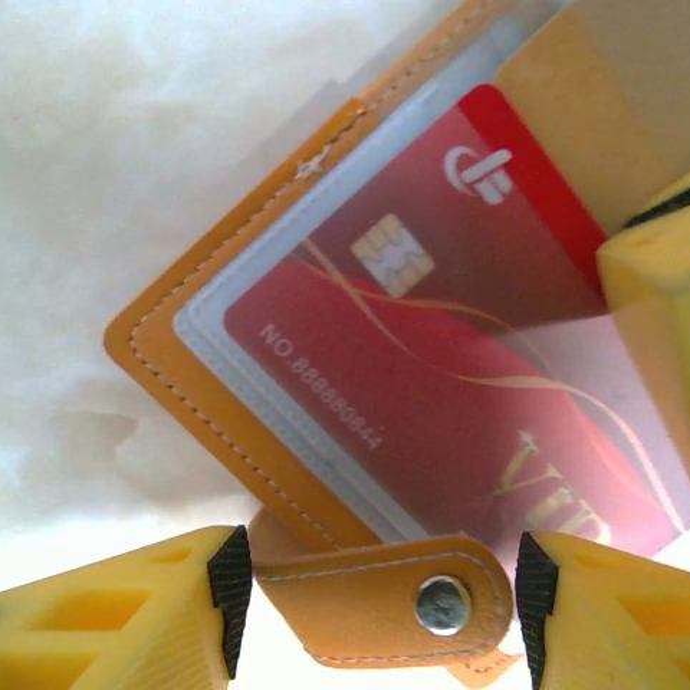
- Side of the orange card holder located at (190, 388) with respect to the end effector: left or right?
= left
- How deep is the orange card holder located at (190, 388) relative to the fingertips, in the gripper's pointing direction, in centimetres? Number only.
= 1.0
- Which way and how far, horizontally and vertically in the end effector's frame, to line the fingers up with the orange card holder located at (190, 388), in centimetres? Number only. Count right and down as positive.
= [-3.2, -2.6]
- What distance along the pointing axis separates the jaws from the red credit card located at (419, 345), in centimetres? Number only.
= 1.2
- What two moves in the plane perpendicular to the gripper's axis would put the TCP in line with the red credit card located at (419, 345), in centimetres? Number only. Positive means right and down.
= [0.5, -3.3]
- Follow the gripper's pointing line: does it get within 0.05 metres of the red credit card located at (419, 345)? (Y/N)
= Y
